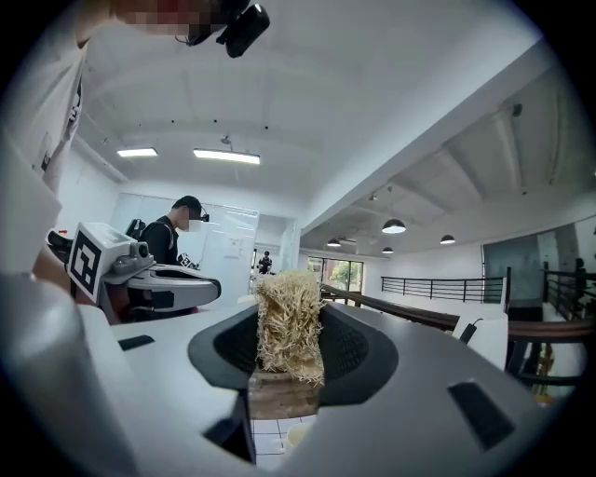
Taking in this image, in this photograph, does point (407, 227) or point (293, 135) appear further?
point (407, 227)

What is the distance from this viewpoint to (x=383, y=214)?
4851 millimetres

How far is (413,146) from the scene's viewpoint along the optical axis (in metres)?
0.786

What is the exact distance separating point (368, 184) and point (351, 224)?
5366 millimetres

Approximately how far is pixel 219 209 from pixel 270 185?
54.14 inches

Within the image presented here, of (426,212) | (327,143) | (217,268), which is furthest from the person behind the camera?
(426,212)

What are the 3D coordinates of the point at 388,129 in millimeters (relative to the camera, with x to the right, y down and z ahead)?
(862, -973, 976)

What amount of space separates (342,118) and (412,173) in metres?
2.494

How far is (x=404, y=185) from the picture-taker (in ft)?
10.626

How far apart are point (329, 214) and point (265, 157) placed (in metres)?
2.047

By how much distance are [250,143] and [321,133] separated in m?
1.542

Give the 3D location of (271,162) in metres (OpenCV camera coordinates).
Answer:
(-0.585, -1.738, 3.169)

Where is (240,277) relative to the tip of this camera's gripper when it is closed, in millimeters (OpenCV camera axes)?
(-1205, 898, 2809)

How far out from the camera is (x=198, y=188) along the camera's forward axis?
2961mm

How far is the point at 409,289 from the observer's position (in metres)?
5.474

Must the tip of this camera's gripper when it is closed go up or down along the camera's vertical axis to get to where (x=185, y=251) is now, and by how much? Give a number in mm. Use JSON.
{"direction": "down", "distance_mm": 329}

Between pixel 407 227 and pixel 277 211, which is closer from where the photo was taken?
pixel 277 211

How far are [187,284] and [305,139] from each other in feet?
10.205

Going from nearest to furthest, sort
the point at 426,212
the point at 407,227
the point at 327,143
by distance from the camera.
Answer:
the point at 327,143 → the point at 426,212 → the point at 407,227

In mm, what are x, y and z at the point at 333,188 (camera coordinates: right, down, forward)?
(589, -702, 2069)

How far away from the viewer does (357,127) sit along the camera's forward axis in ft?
4.954

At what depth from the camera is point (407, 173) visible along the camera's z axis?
2.931 metres

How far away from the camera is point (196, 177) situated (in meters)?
2.970

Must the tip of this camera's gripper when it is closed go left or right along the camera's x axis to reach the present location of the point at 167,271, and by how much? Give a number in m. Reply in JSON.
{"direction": "left", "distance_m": 0.171}

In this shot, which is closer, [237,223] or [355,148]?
[355,148]

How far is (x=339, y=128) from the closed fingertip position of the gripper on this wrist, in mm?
2770

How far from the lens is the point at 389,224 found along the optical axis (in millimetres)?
2698
